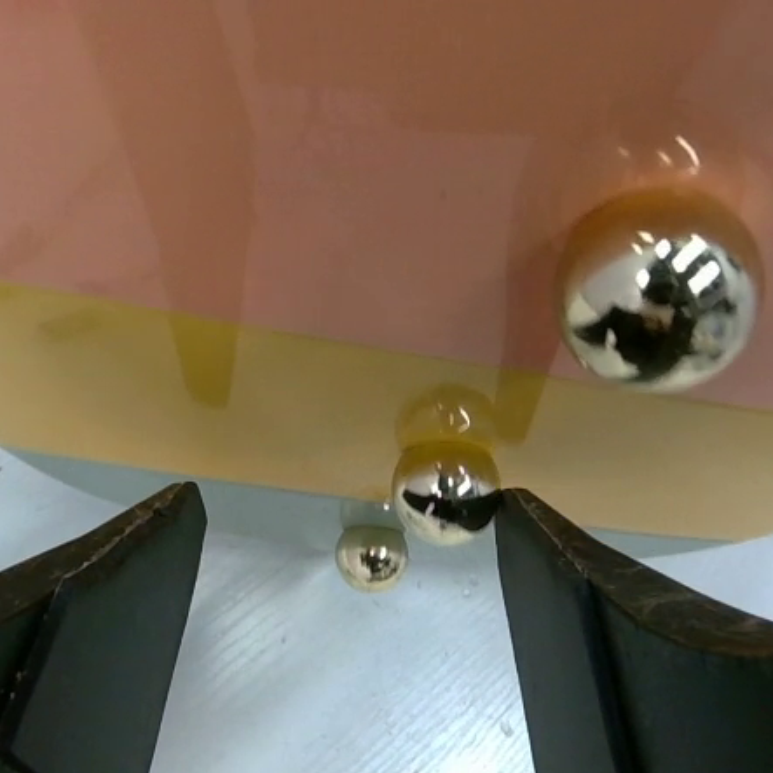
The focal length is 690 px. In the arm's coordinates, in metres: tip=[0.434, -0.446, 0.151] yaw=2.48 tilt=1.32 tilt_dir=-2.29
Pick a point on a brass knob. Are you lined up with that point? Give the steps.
Brass knob: pixel (660, 266)
Going straight down, the gripper lands at: (286, 604)
Offset right in the image: about 0.022 m
Offset up in the image: about 0.003 m
Image right, in the arm's axes = (cos(yaw), sin(yaw)) = (cos(2.48), sin(2.48)) = (-0.789, 0.614)
Image up, in the arm's axes = (-sin(yaw), cos(yaw)) = (-0.614, -0.789)
Move = offset right * image right + offset up * image up = 0.022 * (-0.789, 0.614) + 0.003 * (-0.614, -0.789) = (-0.019, 0.011) m
Goal = tip + move = (0.434, -0.446) + (-0.019, 0.011) = (0.415, -0.435) m
Distance to move = sqrt((-0.019)^2 + 0.011^2) = 0.022 m
Lined up (within 0.02 m)? 0.022 >= 0.02, so no
